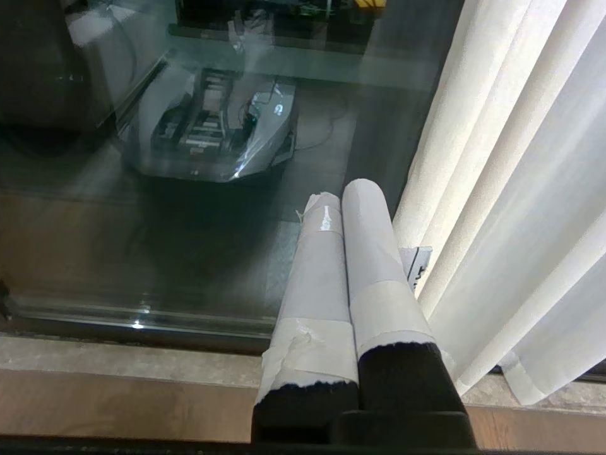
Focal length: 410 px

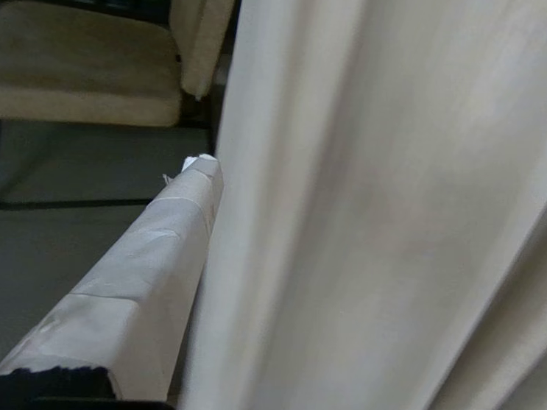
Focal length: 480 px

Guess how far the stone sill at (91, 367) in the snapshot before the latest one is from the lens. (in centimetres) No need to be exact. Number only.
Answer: 95
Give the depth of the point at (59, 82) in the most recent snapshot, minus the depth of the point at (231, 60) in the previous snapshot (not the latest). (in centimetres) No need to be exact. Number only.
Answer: 82
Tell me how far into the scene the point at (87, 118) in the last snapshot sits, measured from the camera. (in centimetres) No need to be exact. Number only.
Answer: 138
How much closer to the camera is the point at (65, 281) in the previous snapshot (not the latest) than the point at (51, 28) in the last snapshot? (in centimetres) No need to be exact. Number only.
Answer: 72
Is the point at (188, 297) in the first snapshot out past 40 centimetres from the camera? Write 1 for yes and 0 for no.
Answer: 1
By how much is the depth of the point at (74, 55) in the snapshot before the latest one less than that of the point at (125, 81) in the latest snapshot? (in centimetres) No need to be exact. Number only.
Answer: 89
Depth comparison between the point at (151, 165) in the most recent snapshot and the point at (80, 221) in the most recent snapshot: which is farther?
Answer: point at (151, 165) in the most recent snapshot
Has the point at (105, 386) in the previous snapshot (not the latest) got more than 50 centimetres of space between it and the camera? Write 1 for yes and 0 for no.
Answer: 1
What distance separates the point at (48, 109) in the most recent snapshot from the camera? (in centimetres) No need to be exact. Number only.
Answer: 134
